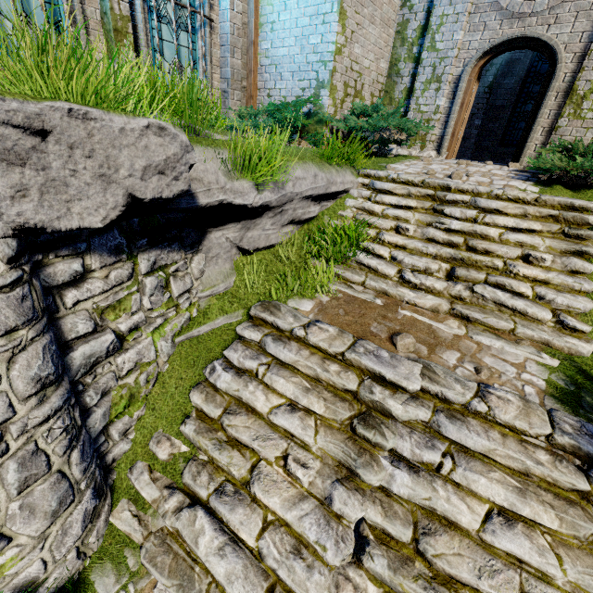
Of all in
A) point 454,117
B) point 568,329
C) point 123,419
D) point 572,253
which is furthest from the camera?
point 454,117

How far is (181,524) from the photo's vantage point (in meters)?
3.11

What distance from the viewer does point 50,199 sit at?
7.94 ft

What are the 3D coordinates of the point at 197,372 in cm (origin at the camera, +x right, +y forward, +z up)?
(-145, 436, -112)

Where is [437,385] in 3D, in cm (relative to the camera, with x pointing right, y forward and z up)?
(166, 348, -105)

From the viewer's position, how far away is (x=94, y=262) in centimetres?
318

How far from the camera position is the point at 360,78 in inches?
340

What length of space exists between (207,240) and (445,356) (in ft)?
13.1

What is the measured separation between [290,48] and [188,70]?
2.84 meters

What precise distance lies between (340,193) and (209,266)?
335 cm

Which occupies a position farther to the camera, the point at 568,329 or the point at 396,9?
the point at 396,9

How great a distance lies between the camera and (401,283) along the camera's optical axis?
521 centimetres

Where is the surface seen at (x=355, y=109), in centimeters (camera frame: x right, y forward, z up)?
(165, 833, 524)

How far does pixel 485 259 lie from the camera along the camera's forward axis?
496 centimetres

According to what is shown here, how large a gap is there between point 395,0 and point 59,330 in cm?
1167

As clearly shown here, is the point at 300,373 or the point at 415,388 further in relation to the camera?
the point at 300,373

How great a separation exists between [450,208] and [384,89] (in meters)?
6.40

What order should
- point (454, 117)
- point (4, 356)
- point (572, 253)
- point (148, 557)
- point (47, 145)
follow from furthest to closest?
point (454, 117), point (572, 253), point (148, 557), point (4, 356), point (47, 145)

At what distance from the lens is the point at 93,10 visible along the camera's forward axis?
19.7 ft

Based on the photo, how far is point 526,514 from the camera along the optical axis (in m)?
2.77

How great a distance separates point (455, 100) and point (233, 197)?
793 cm

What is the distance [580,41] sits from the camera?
6.75 m

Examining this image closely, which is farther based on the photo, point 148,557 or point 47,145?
point 148,557
